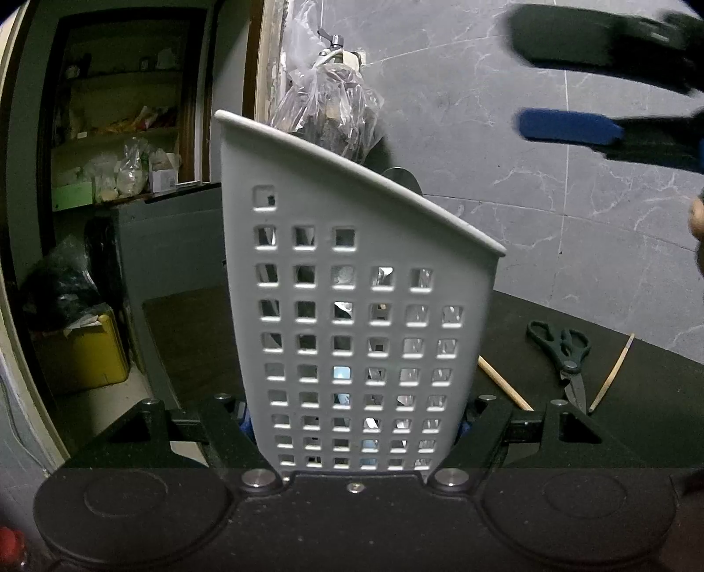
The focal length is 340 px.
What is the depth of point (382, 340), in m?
0.10
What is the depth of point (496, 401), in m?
0.10
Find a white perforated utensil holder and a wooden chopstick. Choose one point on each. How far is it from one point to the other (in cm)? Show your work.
White perforated utensil holder: at (360, 291), depth ~ 8.8 cm
Wooden chopstick: at (610, 380), depth ~ 24.7 cm
Offset across the image ~ 26.3 cm
Depth offset = 24.7 - 8.8 = 15.9 cm
Distance = sqrt(offset across the image**2 + depth offset**2) = sqrt(26.3**2 + 15.9**2) = 30.7 cm
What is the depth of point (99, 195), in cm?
131.4
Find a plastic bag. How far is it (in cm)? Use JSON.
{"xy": [331, 108], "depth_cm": 48.6}
